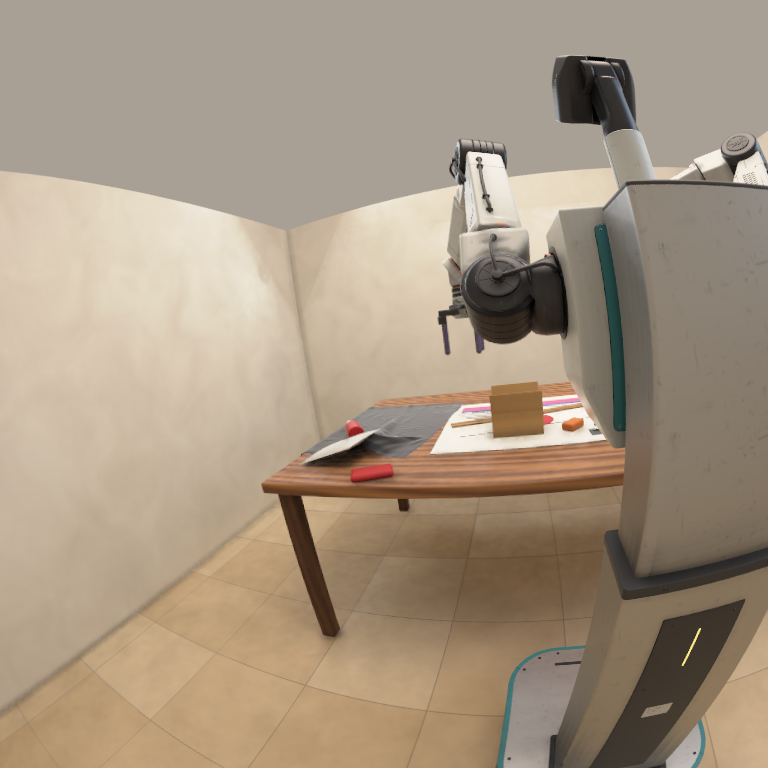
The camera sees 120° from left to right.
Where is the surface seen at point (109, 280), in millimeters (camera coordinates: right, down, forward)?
(-1421, -536, 1479)

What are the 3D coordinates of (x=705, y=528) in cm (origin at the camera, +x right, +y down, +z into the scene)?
(33.5, 15.0, 25.7)

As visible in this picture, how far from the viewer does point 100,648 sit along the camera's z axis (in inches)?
40.82

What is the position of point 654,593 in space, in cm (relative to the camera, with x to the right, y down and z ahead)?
(28.6, 22.1, 26.9)

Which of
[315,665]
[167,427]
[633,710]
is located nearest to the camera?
[633,710]

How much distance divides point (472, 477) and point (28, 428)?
1753mm

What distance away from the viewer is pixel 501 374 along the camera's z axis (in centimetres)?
278.9

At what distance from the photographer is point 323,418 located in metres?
3.38

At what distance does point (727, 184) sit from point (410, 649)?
1.54 metres

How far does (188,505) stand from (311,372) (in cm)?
173.8

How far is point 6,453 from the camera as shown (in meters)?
0.91

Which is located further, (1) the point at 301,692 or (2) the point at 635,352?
(1) the point at 301,692

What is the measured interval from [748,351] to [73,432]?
205.9cm

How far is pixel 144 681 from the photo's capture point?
913 mm

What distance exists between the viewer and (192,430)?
6.535 ft

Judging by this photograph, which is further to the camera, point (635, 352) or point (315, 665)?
point (315, 665)

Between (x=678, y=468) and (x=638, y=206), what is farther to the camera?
(x=678, y=468)

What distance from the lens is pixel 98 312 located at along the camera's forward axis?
1.42 metres

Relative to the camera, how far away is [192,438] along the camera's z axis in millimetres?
1984

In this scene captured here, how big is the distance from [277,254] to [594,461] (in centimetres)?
292.8

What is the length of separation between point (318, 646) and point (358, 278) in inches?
104.77

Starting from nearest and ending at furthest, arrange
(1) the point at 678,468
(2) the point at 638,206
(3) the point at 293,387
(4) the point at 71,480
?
(2) the point at 638,206, (1) the point at 678,468, (4) the point at 71,480, (3) the point at 293,387

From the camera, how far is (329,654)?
1.15 meters
